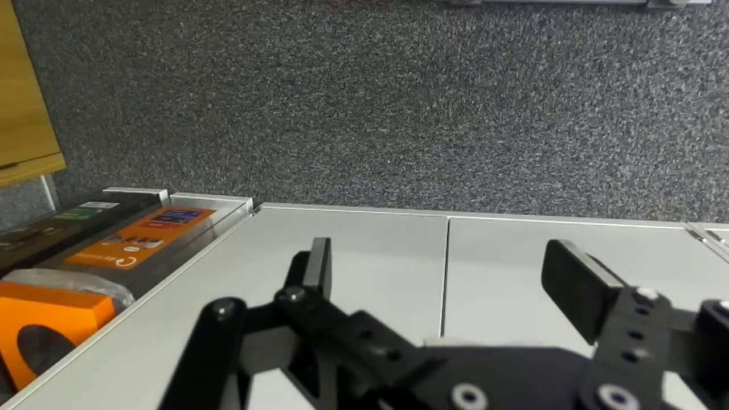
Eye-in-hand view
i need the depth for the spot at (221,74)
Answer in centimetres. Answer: 123 cm.
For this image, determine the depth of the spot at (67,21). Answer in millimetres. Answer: 1295 mm.
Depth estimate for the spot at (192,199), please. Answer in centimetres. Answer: 138 cm.
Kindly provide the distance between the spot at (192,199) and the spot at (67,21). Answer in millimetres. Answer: 704 mm.
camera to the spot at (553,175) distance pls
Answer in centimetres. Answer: 111 cm.
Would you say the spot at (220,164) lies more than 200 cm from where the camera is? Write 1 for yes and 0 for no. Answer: 0
